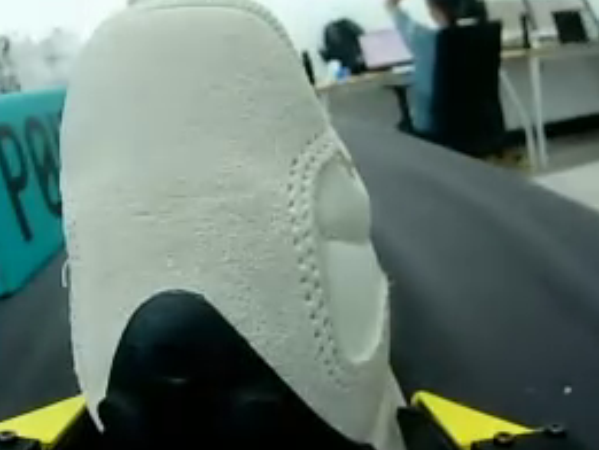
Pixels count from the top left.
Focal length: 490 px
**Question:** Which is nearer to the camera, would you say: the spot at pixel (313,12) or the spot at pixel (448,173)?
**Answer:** spot at pixel (448,173)

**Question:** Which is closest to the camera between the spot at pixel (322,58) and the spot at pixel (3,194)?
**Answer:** spot at pixel (3,194)

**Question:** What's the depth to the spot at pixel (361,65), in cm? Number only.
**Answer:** 293.3

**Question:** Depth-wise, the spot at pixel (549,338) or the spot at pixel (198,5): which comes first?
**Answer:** spot at pixel (198,5)

